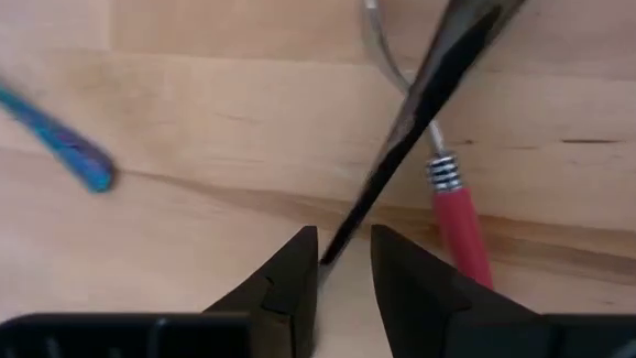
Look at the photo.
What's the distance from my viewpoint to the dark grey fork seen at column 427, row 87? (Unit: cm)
It's about 10.0 cm away.

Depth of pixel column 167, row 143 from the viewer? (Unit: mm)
I'd estimate 137 mm.

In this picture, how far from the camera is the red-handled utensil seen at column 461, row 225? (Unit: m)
The depth is 0.102 m.

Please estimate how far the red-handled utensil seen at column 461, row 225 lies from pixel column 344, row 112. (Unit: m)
0.048 m or so.

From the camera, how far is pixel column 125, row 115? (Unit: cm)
14.2 cm, roughly.

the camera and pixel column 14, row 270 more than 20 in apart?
no

